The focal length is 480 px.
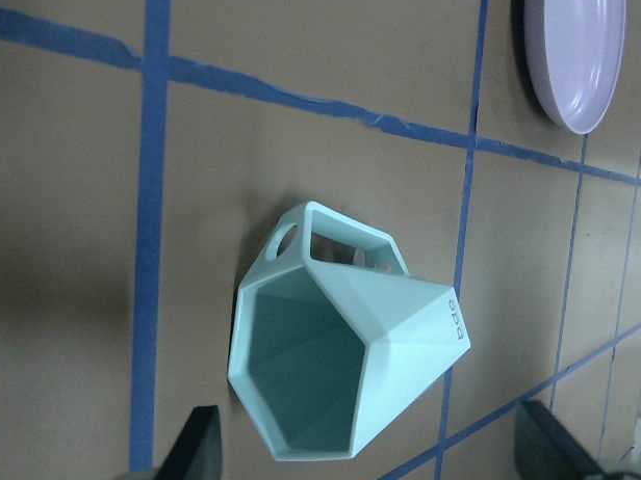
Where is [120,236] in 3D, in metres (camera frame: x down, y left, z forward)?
(-0.001, 0.076, 0.183)

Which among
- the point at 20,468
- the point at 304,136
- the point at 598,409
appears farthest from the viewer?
the point at 598,409

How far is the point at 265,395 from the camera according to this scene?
0.225m

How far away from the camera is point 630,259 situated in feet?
2.390

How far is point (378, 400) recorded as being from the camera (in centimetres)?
18.3

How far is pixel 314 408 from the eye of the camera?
22.5 cm

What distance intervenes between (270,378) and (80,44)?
0.525 feet

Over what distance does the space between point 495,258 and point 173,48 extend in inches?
12.35

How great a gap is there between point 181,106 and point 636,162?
0.710 meters

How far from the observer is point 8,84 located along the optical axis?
0.153 metres

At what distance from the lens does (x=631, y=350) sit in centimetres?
80.6

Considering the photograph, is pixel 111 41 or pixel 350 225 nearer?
pixel 111 41

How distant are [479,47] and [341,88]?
0.493 ft

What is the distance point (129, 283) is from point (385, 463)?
8.96 inches

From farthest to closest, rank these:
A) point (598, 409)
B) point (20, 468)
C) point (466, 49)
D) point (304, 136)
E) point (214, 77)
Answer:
1. point (598, 409)
2. point (466, 49)
3. point (304, 136)
4. point (214, 77)
5. point (20, 468)

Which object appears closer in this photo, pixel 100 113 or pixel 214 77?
pixel 100 113

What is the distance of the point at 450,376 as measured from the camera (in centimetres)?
37.5

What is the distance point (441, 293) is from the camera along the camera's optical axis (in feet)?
0.806

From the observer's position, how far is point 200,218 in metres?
0.206

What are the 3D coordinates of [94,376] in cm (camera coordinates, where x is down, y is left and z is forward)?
(5.1, 8.5, 18.2)

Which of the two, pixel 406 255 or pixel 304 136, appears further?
pixel 406 255

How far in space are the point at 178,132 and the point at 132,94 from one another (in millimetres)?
22

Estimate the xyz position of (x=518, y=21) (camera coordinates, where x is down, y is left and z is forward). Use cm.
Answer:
(-17.5, -15.9, 38.3)
